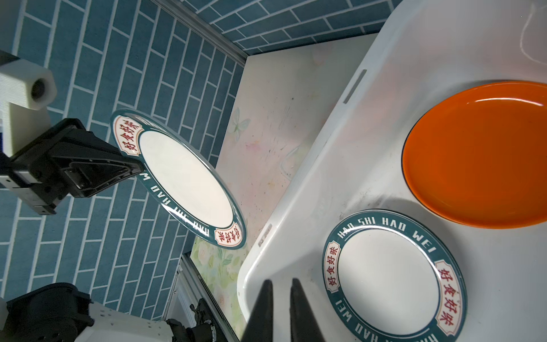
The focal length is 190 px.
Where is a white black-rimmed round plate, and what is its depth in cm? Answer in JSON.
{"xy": [179, 178], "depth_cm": 21.4}
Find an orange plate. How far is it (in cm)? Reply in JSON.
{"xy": [475, 150], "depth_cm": 22.8}
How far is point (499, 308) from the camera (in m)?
0.214
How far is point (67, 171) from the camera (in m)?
0.200
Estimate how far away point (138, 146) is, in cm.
19.7
